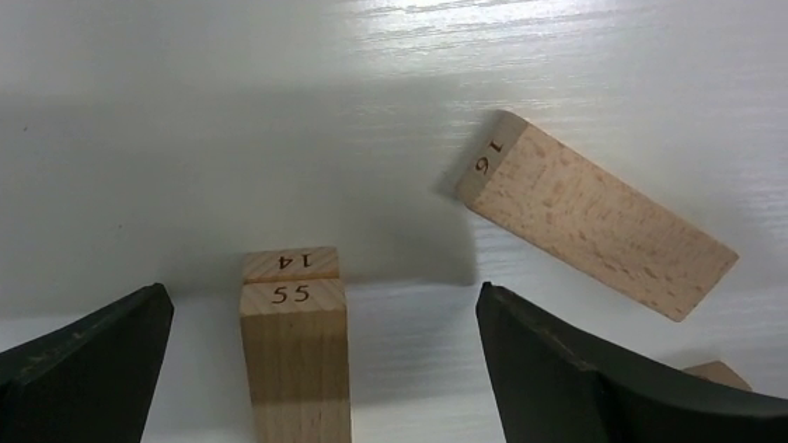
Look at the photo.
Prompt: How far does the hand have to reach forward to get level with the block @ (527, 182)? In cm, please.
Response: 1.1 centimeters

Prompt: Would the gripper have to move left or right to meet the block @ (527, 182)?
Response: Right

